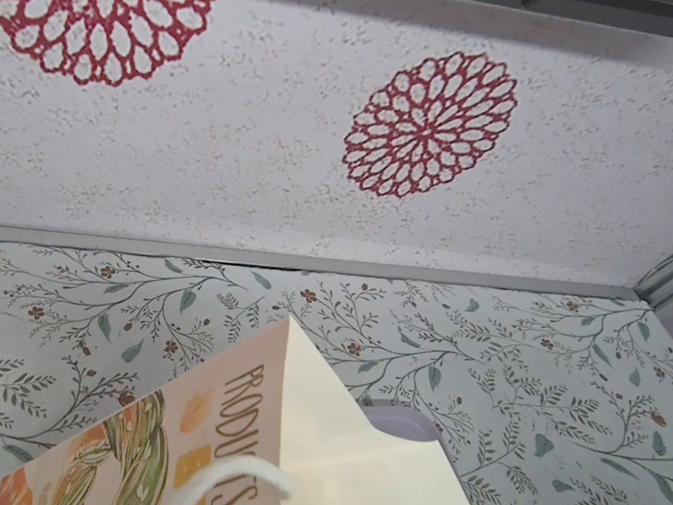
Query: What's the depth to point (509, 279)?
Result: 801 mm, roughly.
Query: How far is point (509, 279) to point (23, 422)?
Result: That's roughly 641 mm.
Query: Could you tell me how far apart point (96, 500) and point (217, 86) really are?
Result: About 388 mm apart.
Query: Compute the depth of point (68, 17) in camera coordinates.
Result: Looks like 403 mm.
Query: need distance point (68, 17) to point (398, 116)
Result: 345 mm or so.
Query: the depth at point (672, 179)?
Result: It's 790 mm away.
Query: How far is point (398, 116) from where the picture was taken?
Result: Its depth is about 598 mm.
